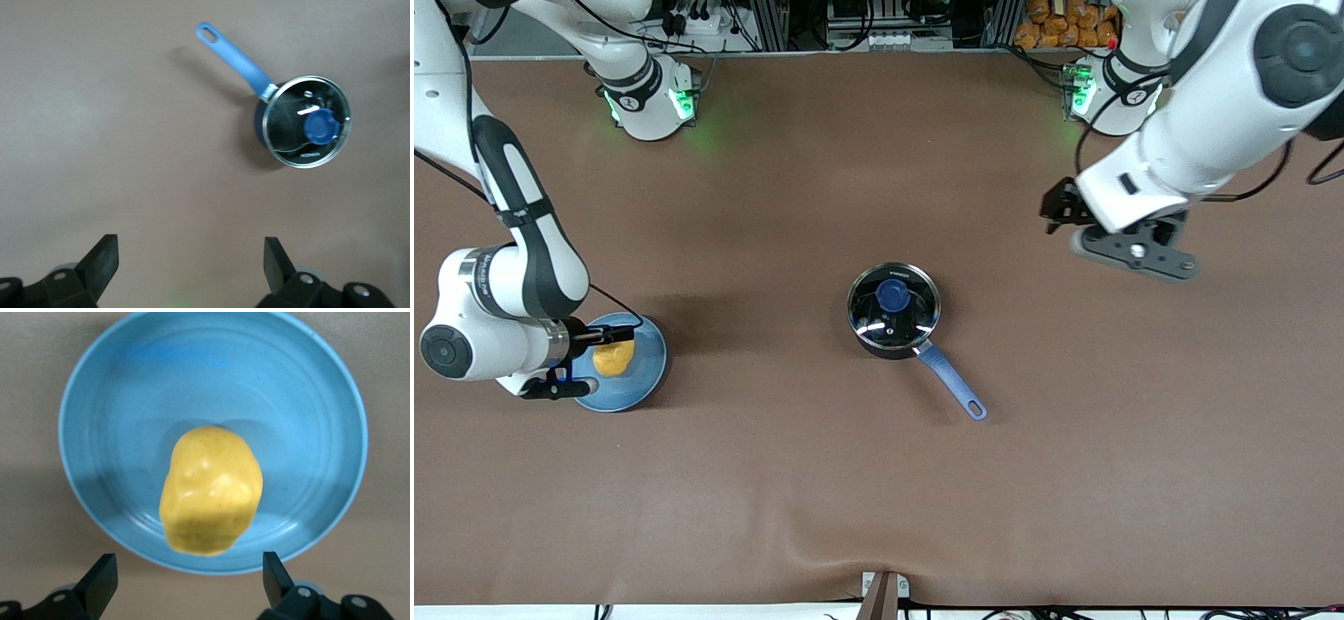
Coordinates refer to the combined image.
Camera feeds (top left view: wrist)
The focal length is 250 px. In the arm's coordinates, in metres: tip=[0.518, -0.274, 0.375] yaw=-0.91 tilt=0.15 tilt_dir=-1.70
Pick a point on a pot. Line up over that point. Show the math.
Pot: pixel (307, 128)
Spot straight below the gripper: (183, 152)
Error right in the image ~ 0.212 m
Error up in the image ~ 0.054 m
Image right, in the arm's axes = (cos(yaw), sin(yaw)) = (cos(-0.91), sin(-0.91)) = (0.614, -0.790)
Image up, in the arm's axes = (-sin(yaw), cos(yaw)) = (0.790, 0.614)
Move = error right * image right + error up * image up = 0.212 * (0.614, -0.790) + 0.054 * (0.790, 0.614) = (0.173, -0.134) m
New position = tip + move = (0.518, -0.274) + (0.173, -0.134) = (0.691, -0.408) m
Length of the move = sqrt(0.173**2 + (-0.134)**2) = 0.219 m
Lined up already (within 0.02 m)? 0.219 >= 0.02, so no
